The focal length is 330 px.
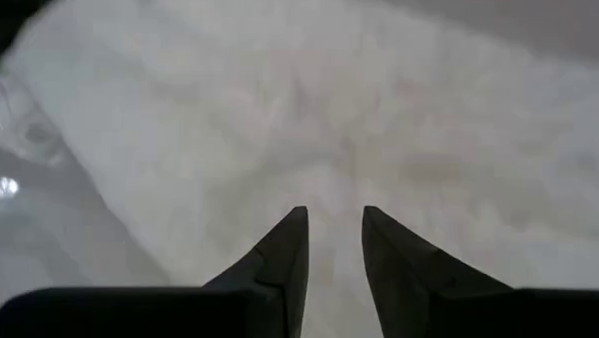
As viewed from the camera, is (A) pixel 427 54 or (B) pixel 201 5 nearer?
(A) pixel 427 54

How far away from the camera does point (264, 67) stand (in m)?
0.261

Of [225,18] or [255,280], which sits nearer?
[255,280]

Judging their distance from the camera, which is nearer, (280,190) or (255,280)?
(255,280)

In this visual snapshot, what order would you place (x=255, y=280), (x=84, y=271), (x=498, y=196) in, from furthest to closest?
(x=84, y=271)
(x=498, y=196)
(x=255, y=280)

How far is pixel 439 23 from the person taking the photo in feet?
0.742

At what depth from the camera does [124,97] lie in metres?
0.302

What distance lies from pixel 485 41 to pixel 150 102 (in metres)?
0.264

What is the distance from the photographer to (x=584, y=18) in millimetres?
192

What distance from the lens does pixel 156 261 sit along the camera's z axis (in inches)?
8.17

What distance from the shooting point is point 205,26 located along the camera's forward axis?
1.045 feet

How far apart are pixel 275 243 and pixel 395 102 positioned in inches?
6.10

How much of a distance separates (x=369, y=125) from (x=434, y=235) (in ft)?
0.248

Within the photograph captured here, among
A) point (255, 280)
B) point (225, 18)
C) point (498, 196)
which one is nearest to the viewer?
point (255, 280)

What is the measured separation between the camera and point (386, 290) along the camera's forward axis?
3.33 inches

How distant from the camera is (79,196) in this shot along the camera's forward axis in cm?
26.6

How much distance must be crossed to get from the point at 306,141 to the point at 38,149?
28.6cm

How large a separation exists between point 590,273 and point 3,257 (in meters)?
0.391

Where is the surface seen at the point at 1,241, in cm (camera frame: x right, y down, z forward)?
(-25.5, 6.2, 27.8)

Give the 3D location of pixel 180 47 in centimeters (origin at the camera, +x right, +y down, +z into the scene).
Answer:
(-11.5, -11.7, 31.2)

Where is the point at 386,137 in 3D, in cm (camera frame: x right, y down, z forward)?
(5.2, -1.9, 19.4)

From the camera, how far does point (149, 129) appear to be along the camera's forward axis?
0.876ft

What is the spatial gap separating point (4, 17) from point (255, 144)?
0.438 metres
